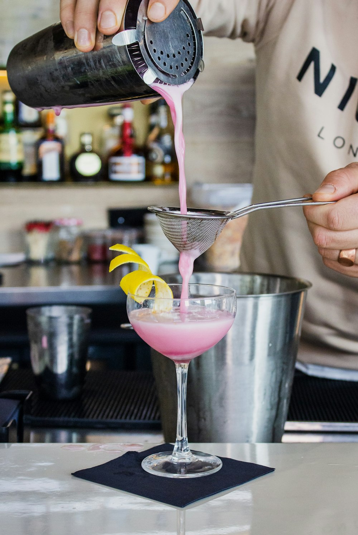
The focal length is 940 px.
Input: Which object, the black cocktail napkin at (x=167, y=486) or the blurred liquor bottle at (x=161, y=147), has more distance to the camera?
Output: The blurred liquor bottle.
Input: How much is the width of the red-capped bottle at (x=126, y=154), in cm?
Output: 7.8 centimeters.
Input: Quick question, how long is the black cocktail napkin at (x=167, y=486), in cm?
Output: 16.5 centimeters.
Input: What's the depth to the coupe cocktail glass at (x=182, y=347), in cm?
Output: 84.5 centimeters.
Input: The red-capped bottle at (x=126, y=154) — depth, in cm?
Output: 219.1 centimeters.
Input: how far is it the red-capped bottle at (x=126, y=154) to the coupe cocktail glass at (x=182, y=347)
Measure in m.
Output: 1.392 meters.
